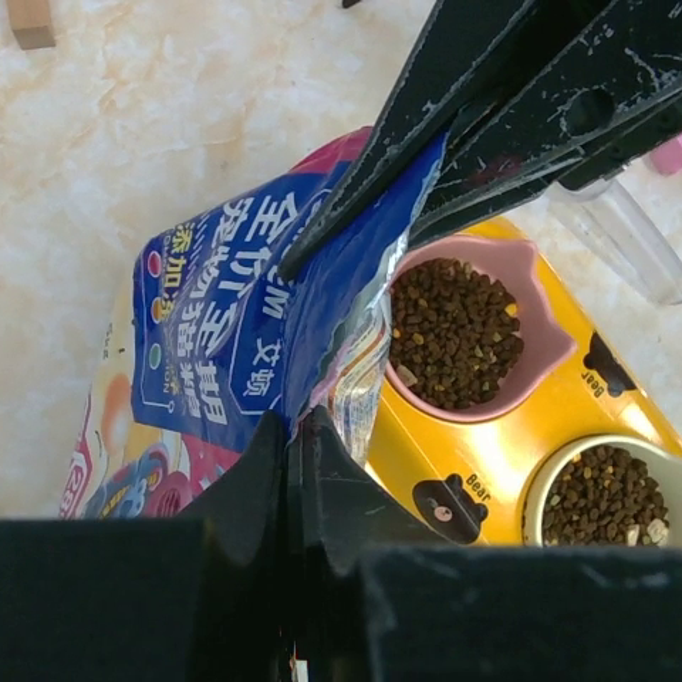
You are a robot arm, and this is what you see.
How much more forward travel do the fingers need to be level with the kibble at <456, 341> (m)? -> Roughly 0.190 meters ahead of the tips.
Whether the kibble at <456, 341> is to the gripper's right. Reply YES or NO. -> YES.
